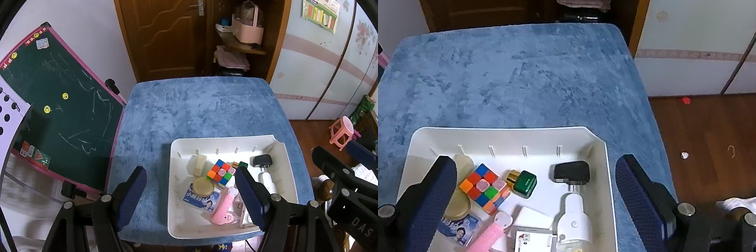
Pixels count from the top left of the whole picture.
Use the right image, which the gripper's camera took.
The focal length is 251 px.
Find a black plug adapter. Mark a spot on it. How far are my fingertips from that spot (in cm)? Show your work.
Where the fingertips would meet: pixel (539, 161), depth ≈ 12.9 cm
Black plug adapter: pixel (571, 173), depth ≈ 38.2 cm
Forward = object depth - fingertip depth = 38.2 - 12.9 = 25.3 cm
Right of the fingertips ≈ 5.3 cm
Down from the fingertips ≈ 9.2 cm
Total distance = √(forward² + right² + down²) = √(25.3² + 5.3² + 9.2²) = 27.4 cm
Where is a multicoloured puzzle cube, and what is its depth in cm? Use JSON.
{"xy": [485, 188], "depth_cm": 34.1}
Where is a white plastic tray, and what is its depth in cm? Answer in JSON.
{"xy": [609, 195], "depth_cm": 30.4}
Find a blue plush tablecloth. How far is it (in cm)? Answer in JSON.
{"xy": [509, 81], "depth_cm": 54.3}
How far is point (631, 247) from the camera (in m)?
0.313
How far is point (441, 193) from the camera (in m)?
0.099
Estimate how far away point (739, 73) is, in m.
1.121
